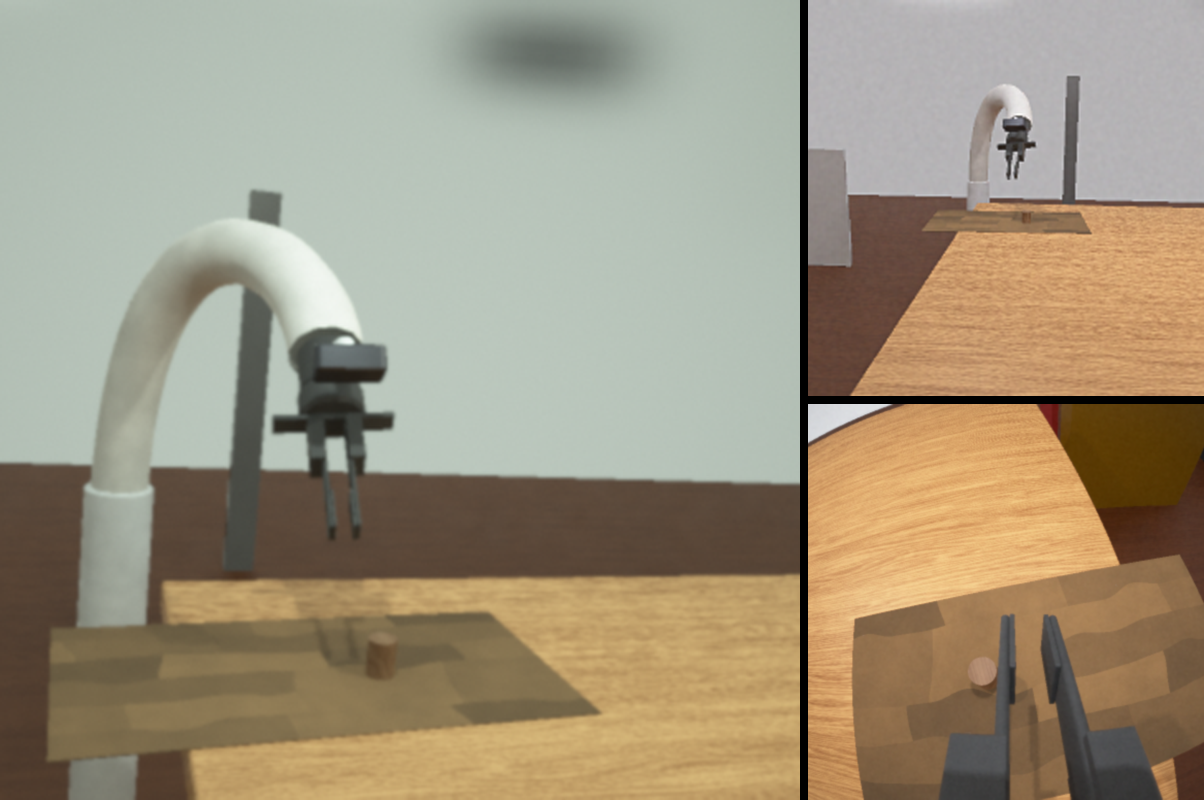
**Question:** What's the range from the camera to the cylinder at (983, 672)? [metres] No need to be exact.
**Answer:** approx. 0.22 m

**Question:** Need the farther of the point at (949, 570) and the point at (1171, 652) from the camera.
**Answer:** the point at (949, 570)

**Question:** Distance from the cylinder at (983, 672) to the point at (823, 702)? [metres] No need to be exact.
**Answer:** approx. 0.22 m

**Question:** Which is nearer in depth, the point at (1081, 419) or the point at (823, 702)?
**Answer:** the point at (823, 702)

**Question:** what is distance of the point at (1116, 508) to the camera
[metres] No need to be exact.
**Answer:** approx. 1.49 m

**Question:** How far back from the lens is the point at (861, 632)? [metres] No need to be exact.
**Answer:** approx. 0.28 m

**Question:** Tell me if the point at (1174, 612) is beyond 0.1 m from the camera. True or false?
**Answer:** true

